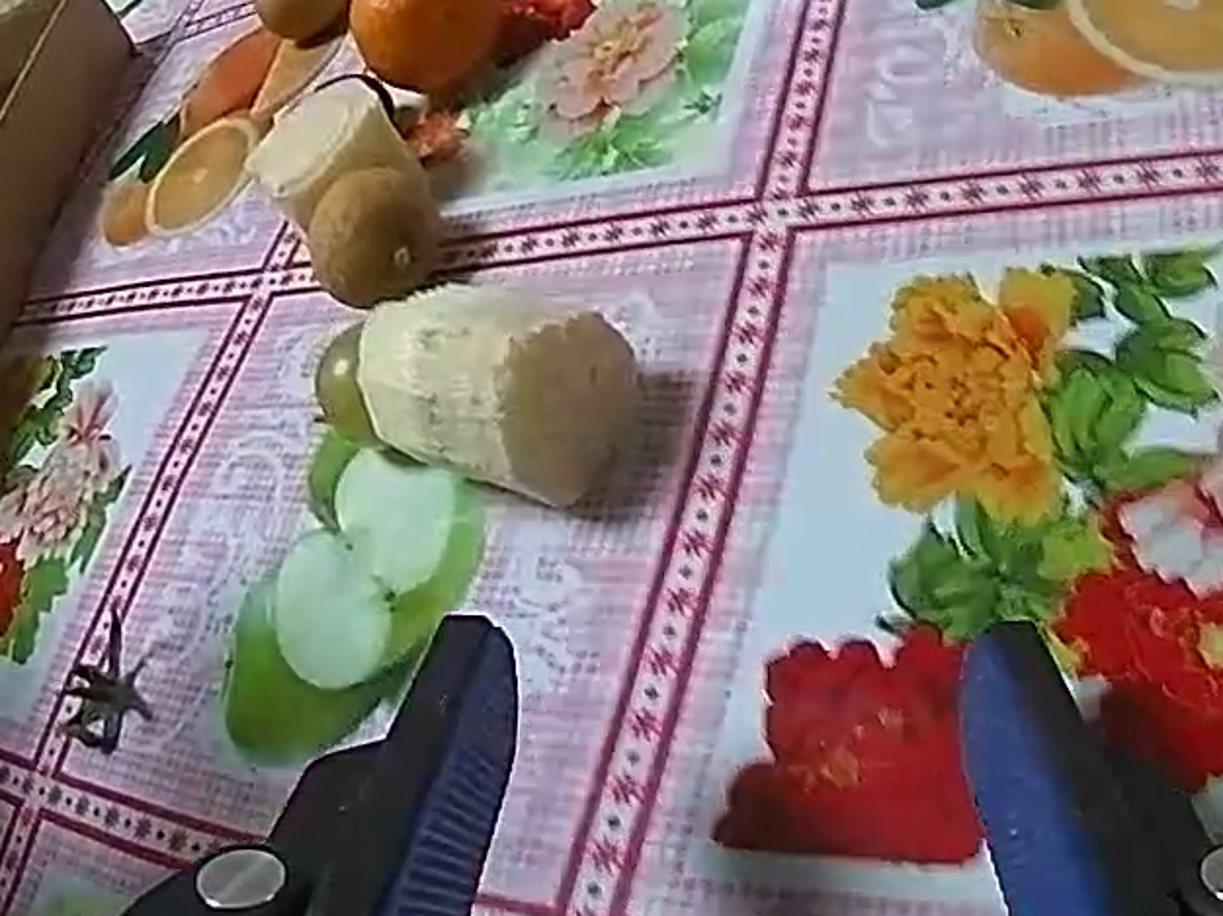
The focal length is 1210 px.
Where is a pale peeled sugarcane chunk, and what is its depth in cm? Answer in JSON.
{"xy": [514, 391], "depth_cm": 16.6}
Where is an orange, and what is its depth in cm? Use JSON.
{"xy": [1186, 2], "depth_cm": 19.7}
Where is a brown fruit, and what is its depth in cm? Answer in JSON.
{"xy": [374, 241], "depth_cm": 21.8}
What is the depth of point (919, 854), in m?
0.126
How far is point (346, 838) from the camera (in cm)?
8.1
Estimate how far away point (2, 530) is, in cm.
24.1
